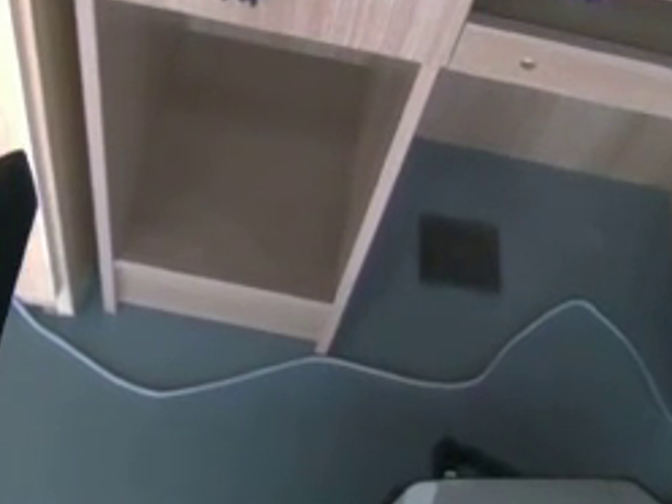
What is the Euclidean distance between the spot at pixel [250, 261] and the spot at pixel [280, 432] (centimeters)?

Around 20.1 cm, point to point.

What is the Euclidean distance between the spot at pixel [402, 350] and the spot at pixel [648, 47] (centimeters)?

Around 55.7 cm, point to point.

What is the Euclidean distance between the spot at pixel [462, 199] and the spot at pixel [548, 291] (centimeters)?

Around 17.0 cm, point to point.

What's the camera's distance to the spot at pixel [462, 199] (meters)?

The camera is 1.225 m from the spot at pixel [462, 199].

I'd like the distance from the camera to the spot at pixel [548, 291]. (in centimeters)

Estimated at 117.0 cm.

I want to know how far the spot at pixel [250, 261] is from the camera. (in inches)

39.5 in, roughly.

